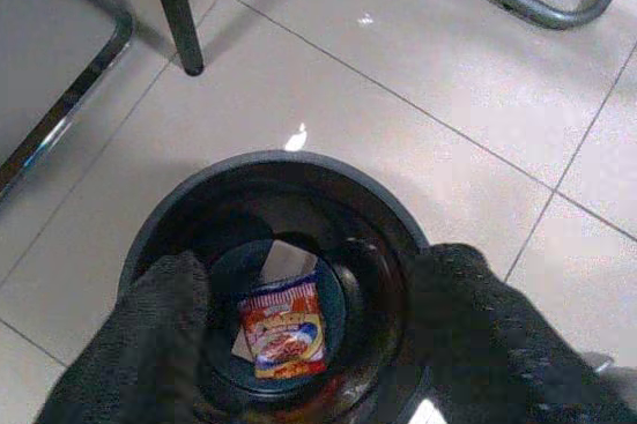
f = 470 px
The colourful snack wrapper seen at <281, 317> lies at roughly 60.6 centimeters from the camera.
Edge to edge, the colourful snack wrapper seen at <281, 317> spans 10.2 centimeters.
